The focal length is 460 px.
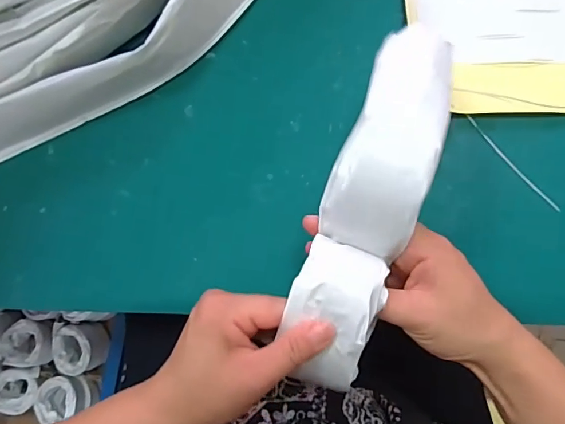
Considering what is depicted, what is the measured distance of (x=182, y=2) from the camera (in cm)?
37.1

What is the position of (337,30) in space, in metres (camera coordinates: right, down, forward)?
(0.049, -0.161, 0.407)

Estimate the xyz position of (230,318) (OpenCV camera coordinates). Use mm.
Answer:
(-30, 61, 264)

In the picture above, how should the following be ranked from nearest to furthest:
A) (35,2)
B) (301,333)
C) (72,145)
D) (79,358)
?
(301,333)
(35,2)
(72,145)
(79,358)

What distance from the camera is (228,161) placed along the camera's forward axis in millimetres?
395

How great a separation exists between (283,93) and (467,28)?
6.92 inches

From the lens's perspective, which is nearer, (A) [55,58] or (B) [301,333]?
(B) [301,333]

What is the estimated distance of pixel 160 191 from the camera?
39.3cm

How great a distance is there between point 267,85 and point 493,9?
8.50 inches

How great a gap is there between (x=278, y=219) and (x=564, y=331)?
3.240 feet

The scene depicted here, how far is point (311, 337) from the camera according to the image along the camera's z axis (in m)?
0.263

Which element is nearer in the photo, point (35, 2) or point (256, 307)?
point (256, 307)

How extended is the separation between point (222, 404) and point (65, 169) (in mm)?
256

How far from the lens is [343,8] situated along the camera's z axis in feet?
1.342

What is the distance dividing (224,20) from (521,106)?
0.266m

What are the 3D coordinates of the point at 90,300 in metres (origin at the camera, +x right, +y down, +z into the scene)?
(-0.159, 0.073, 0.382)

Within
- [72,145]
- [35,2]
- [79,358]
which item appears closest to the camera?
[35,2]

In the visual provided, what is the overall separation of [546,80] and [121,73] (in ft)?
1.170

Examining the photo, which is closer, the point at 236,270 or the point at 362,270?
the point at 362,270

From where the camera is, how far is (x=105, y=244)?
0.387 meters

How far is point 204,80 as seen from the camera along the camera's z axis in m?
0.406

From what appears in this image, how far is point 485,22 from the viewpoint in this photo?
40.9cm

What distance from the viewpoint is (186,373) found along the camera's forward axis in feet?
0.852
